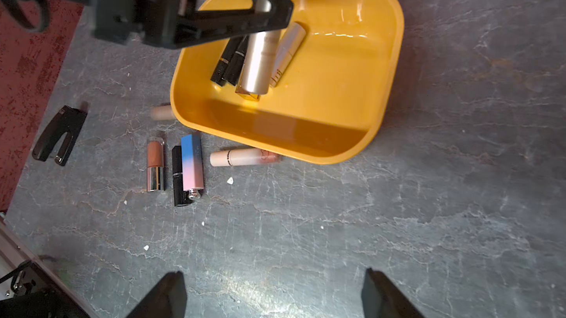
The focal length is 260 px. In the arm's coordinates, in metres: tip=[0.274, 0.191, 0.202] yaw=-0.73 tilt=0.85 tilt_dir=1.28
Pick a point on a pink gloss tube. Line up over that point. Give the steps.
Pink gloss tube: pixel (242, 157)
Where the gripper would land: (355, 246)
Offset right in the picture: about -0.121 m
Offset up in the picture: about 0.090 m
Picture right, in the arm's axes = (cos(yaw), sin(yaw)) = (cos(-0.73), sin(-0.73)) = (0.745, -0.667)
Picture up, in the arm's axes = (-sin(yaw), cos(yaw)) = (0.667, 0.745)
Move = offset right * picture right + offset up * picture up = -0.121 * (0.745, -0.667) + 0.090 * (0.667, 0.745) = (-0.030, 0.148) m
Goal = tip + move = (0.274, 0.191) + (-0.030, 0.148) = (0.244, 0.339) m
Distance to move = sqrt((-0.030)^2 + 0.148^2) = 0.151 m
Lined up before moving (within 0.02 m)? 0.151 >= 0.02, so no
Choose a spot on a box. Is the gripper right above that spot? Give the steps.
Box: pixel (347, 80)
Where the gripper would land: (355, 246)
Offset right in the picture: about 0.006 m, ignoring height (the point only appears left of the landing spot because of the viewpoint)
Offset up in the picture: about 0.164 m
Picture right, in the arm's axes = (cos(yaw), sin(yaw)) = (cos(-0.73), sin(-0.73)) = (0.745, -0.667)
Picture up, in the arm's axes = (-sin(yaw), cos(yaw)) = (0.667, 0.745)
Move = offset right * picture right + offset up * picture up = 0.006 * (0.745, -0.667) + 0.164 * (0.667, 0.745) = (0.114, 0.118) m
Goal = tip + move = (0.274, 0.191) + (0.114, 0.118) = (0.388, 0.309) m
Distance to move = sqrt(0.114^2 + 0.118^2) = 0.164 m
Lined up (within 0.02 m)? 0.164 >= 0.02, so no
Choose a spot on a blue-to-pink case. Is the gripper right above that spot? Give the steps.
Blue-to-pink case: pixel (193, 164)
Where the gripper would land: (355, 246)
Offset right in the picture: about -0.193 m
Offset up in the picture: about 0.086 m
Picture right, in the arm's axes = (cos(yaw), sin(yaw)) = (cos(-0.73), sin(-0.73)) = (0.745, -0.667)
Picture up, in the arm's axes = (-sin(yaw), cos(yaw)) = (0.667, 0.745)
Move = offset right * picture right + offset up * picture up = -0.193 * (0.745, -0.667) + 0.086 * (0.667, 0.745) = (-0.086, 0.193) m
Goal = tip + move = (0.274, 0.191) + (-0.086, 0.193) = (0.188, 0.384) m
Distance to move = sqrt((-0.086)^2 + 0.193^2) = 0.211 m
Lined up (within 0.02 m)? 0.211 >= 0.02, so no
